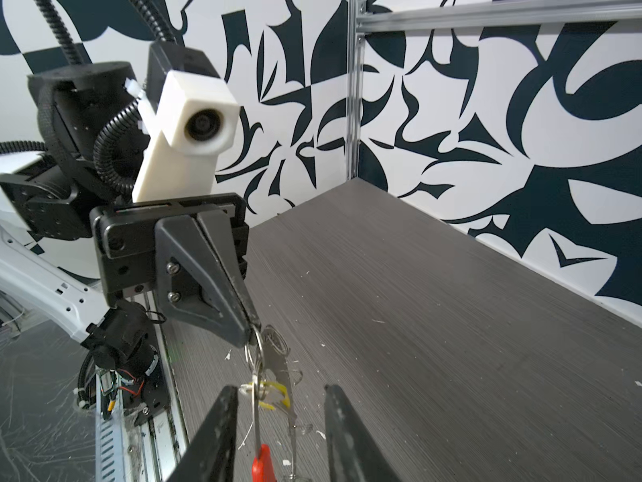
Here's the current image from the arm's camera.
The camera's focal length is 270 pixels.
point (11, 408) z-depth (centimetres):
40.2
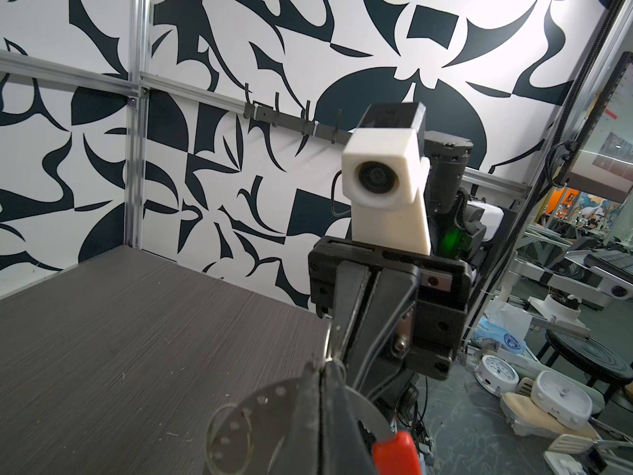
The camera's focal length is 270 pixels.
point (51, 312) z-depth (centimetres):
53.3
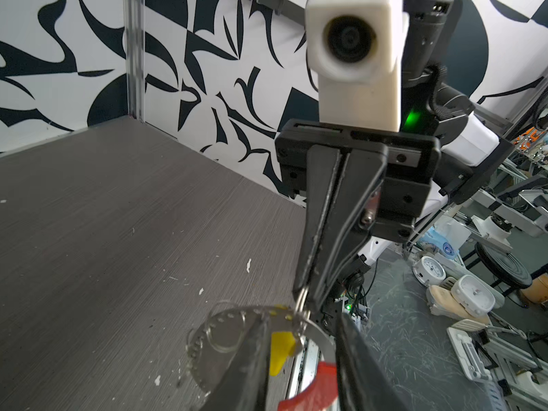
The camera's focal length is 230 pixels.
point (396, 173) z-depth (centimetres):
13.7
